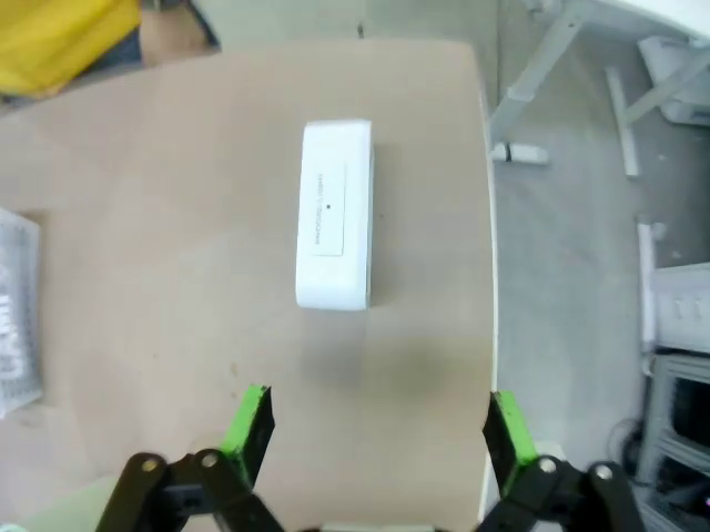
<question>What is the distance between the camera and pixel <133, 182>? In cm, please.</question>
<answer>approx. 34.8 cm</answer>
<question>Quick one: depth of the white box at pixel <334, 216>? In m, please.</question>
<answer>approx. 0.264 m</answer>
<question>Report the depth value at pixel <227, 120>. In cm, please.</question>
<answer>approx. 34.7 cm</answer>
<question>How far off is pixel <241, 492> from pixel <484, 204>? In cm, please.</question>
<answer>approx. 30.6 cm</answer>
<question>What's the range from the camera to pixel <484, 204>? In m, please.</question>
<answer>approx. 0.332 m</answer>
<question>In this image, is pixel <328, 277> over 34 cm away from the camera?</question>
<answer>no</answer>
